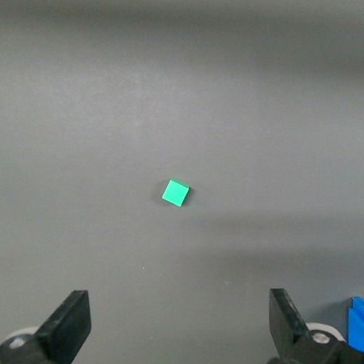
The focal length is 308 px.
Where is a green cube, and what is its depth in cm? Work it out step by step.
Location: (175, 193)
Endpoints: (165, 187), (186, 198)
Span in the image = √((186 − 165)² + (198 − 187)²) = 24 px
True span ≈ 4.3 cm
Depth = focal length × true span / span in the image = 308 × 4.3 / 24 = 55.2 cm
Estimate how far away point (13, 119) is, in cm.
54.1
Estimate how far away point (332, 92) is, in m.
0.545
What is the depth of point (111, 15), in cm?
52.0
